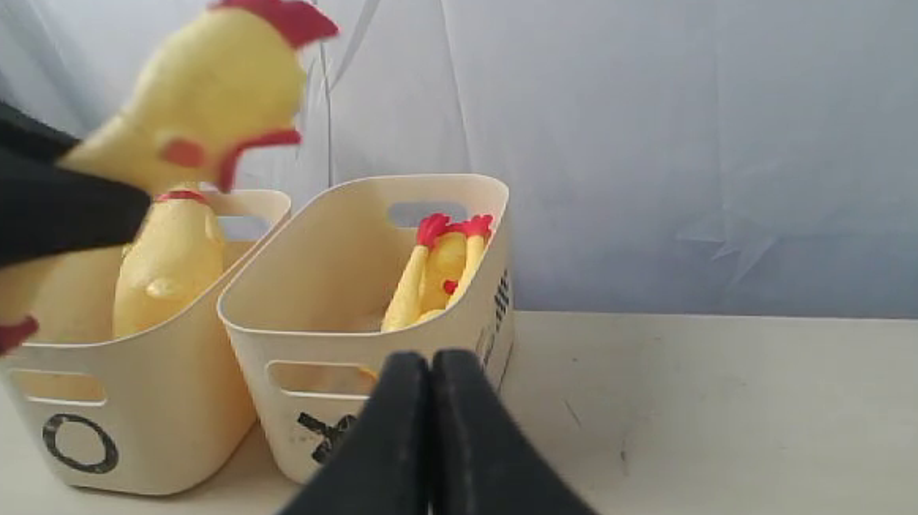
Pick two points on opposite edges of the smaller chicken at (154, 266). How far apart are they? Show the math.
True span ≈ 11.0 cm
Edges: (114, 302), (214, 215)
Span in pixels = √((214 - 114)² + (302 - 215)²) = 133 px
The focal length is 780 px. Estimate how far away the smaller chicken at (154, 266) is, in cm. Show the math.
Distance = focal length · true span / span in pixels = 780 · 11.0 / 133 = 64.5 cm
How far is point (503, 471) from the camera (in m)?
0.081
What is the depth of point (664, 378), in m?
0.603
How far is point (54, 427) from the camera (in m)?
0.548
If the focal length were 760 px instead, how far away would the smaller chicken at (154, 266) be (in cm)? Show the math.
Distance = focal length · true span / span in pixels = 760 · 11.0 / 133 = 62.9 cm
